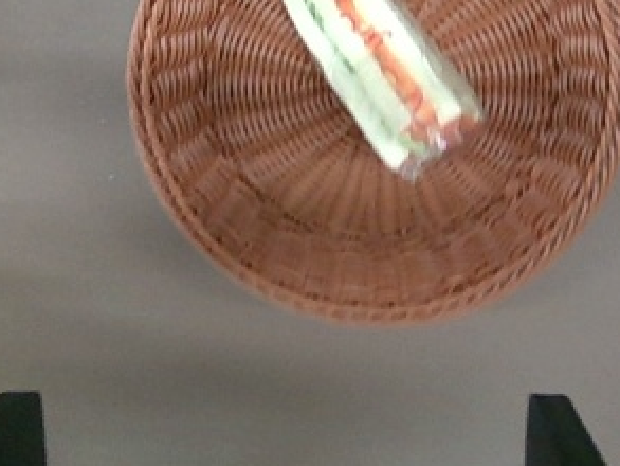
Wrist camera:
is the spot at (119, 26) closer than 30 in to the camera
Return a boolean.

true

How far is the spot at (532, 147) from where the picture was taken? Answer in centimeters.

~51.4 cm

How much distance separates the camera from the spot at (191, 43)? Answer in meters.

~0.495 m

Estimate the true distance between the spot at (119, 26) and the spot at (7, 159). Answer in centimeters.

~12.2 cm

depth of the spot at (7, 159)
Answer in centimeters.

~55.9 cm

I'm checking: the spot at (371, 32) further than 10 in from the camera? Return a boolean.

true

